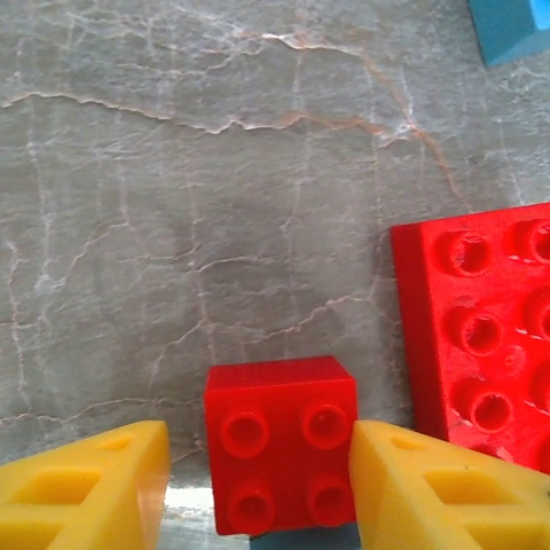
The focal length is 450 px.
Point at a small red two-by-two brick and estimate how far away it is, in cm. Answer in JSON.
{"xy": [281, 426], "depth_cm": 9.1}
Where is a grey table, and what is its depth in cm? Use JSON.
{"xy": [120, 206], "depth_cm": 10.7}
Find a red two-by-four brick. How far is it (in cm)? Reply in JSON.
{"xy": [493, 338], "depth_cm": 9.3}
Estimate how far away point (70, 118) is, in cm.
10.6
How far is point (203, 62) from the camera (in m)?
0.106
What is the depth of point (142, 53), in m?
0.105
